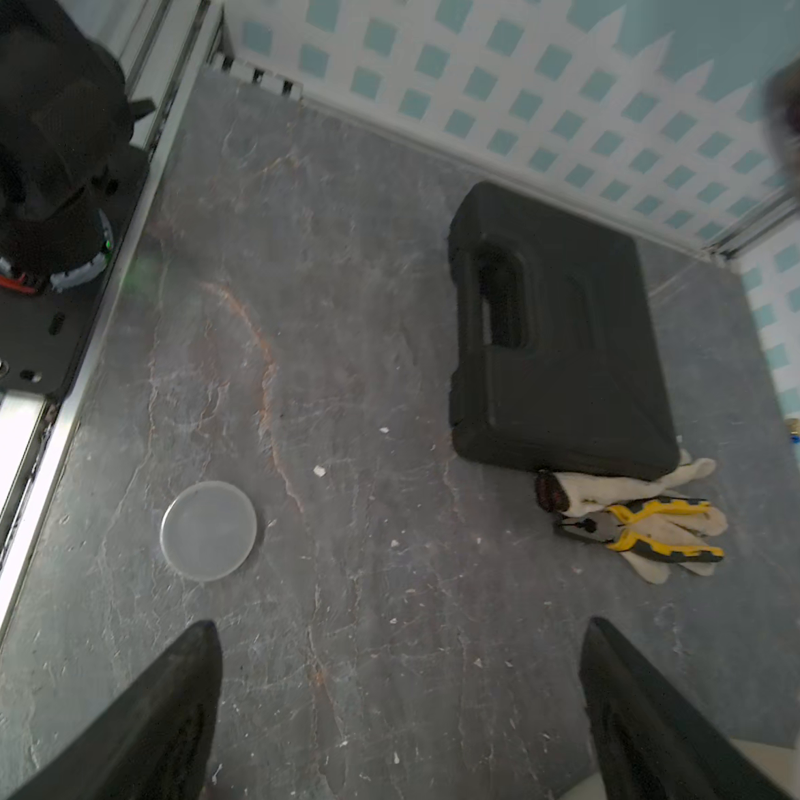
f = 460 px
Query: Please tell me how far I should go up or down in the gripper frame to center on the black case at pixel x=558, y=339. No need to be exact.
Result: It's 0.04 m down in the gripper's frame.
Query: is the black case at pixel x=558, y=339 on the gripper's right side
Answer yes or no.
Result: Yes
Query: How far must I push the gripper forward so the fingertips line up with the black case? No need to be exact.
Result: That'd be 0.29 m.
